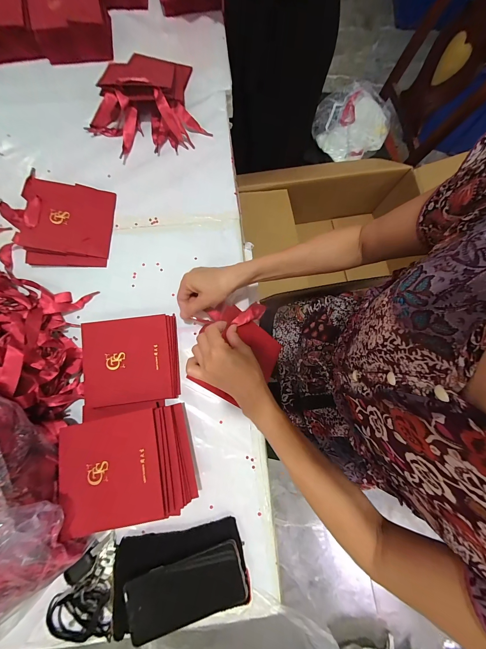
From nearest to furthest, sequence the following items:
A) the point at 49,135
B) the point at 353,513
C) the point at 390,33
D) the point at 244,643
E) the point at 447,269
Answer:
the point at 447,269 → the point at 353,513 → the point at 244,643 → the point at 49,135 → the point at 390,33

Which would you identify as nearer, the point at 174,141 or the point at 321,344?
the point at 321,344

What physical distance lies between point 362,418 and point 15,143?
81.9cm

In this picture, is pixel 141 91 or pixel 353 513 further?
pixel 141 91

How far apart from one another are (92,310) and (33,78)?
0.58 m

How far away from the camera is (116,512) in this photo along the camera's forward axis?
12.36 inches

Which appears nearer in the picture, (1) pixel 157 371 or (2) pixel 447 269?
(2) pixel 447 269

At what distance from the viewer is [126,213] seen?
0.49 meters

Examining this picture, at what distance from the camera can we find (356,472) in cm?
40.6

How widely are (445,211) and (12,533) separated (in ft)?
1.83

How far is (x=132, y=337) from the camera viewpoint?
40.9 cm

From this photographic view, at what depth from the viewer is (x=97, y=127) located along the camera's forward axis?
50.3cm

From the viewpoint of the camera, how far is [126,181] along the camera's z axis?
19.64 inches

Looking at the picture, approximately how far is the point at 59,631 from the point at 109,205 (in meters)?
0.70

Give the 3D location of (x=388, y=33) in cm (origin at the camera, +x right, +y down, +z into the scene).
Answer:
(94.7, -189.9, 157.2)

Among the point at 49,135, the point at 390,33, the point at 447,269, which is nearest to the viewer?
the point at 447,269

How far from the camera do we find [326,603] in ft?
3.43

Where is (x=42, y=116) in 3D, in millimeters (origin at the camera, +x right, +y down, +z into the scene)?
(-437, -454, 524)

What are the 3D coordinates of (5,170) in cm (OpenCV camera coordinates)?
(-48.6, -31.4, 49.2)

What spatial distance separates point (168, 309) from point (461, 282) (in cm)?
41.5

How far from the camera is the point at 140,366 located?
40.1 cm

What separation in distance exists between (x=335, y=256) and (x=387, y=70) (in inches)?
73.07

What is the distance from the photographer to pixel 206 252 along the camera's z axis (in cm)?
47.2
